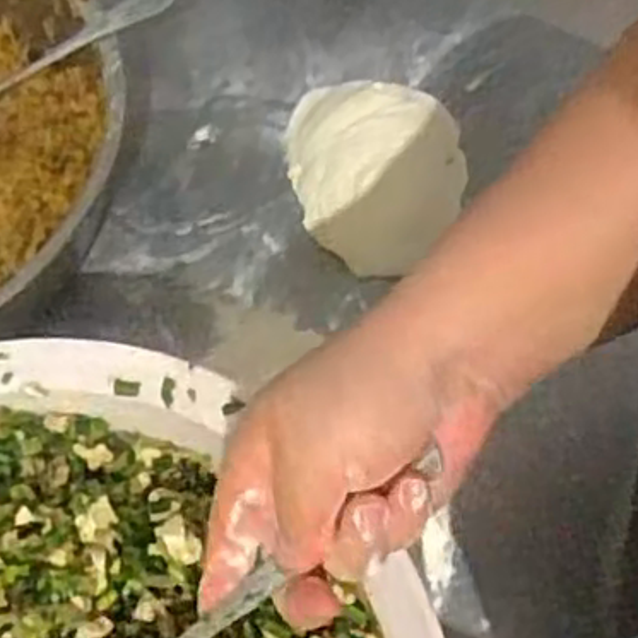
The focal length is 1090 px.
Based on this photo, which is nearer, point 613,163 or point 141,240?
point 613,163

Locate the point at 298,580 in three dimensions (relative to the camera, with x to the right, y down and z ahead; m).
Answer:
(-0.007, 0.092, 0.377)

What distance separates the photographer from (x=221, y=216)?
68.2cm

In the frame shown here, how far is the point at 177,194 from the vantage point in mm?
694

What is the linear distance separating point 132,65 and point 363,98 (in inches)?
6.57

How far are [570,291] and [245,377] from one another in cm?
29.9

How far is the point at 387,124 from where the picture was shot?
661 millimetres

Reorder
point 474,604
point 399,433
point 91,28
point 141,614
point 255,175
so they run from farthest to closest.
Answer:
point 255,175 → point 91,28 → point 474,604 → point 141,614 → point 399,433

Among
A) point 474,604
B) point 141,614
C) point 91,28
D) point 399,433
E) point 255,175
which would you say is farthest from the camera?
point 255,175

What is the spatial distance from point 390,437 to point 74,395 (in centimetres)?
19.9

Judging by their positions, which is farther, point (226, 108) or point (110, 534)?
point (226, 108)

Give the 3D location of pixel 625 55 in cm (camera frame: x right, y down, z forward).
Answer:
(9.8, -8.4, 35.9)

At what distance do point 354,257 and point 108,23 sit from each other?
0.642 feet

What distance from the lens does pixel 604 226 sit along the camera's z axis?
356 millimetres

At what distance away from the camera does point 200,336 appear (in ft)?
2.117

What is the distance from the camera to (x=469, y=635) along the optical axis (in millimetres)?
550

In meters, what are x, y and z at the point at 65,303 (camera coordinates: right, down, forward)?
(-0.154, -0.009, 0.655)

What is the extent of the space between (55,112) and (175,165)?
0.082 meters

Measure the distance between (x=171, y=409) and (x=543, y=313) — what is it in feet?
0.623

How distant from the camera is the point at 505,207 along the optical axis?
0.366m

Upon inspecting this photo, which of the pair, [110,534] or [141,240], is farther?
[141,240]

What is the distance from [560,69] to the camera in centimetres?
70.9

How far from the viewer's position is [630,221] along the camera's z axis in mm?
354
